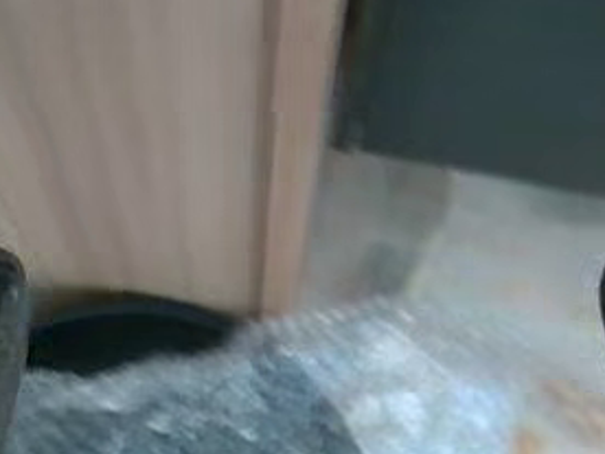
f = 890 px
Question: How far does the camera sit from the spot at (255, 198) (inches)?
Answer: About 15.8 inches

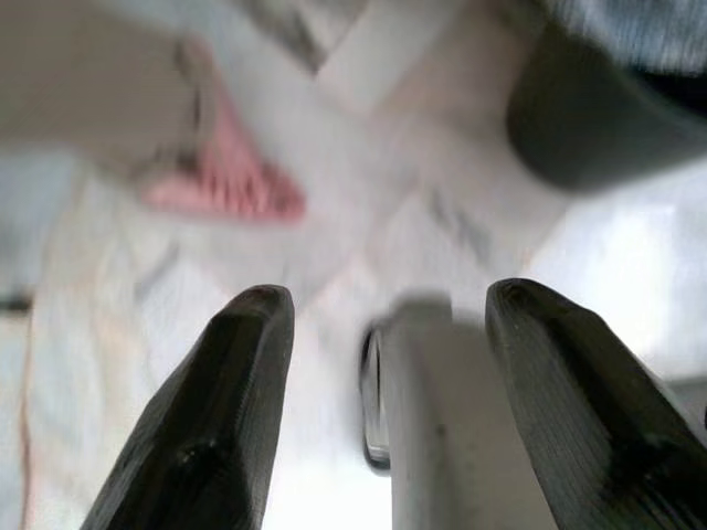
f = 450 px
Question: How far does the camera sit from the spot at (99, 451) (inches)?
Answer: About 24.5 inches

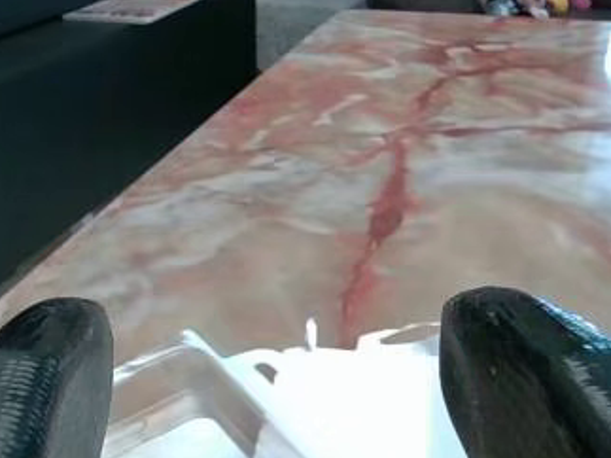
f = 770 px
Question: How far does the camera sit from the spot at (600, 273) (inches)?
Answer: About 14.0 inches

